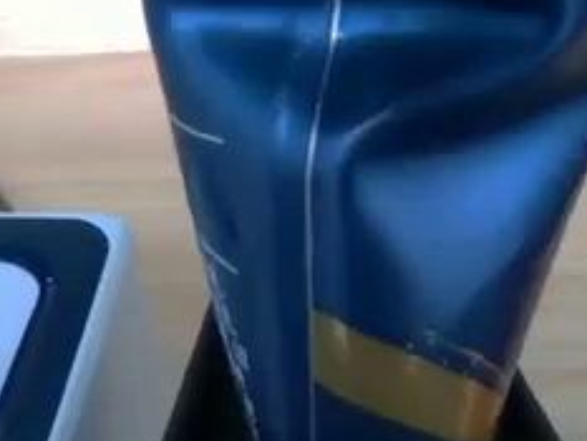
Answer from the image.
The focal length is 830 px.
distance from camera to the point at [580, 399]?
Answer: about 215 mm
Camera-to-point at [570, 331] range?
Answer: about 239 mm
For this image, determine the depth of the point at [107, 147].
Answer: about 364 mm
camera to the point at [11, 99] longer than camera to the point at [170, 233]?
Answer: yes
